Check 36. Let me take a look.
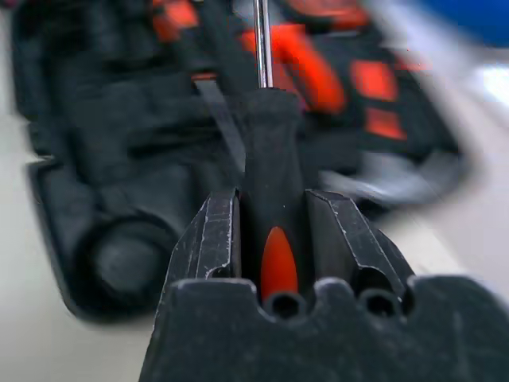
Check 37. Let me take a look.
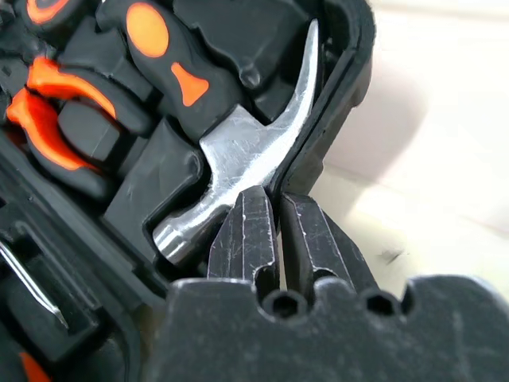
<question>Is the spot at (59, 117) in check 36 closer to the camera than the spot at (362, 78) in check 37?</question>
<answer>no</answer>
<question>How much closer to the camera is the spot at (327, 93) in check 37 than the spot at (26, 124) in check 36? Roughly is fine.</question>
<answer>8 centimetres</answer>
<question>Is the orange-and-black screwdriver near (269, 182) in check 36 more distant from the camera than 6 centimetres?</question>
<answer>yes</answer>
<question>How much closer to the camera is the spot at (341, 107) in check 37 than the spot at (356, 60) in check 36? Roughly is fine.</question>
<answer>15 centimetres</answer>
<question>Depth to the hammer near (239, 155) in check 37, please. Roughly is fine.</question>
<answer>12 centimetres</answer>
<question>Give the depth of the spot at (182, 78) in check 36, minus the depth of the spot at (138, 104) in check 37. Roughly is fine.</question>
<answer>8 centimetres</answer>
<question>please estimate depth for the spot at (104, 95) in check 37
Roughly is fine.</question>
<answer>15 centimetres</answer>
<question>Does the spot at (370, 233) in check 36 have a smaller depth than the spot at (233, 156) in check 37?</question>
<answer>yes</answer>
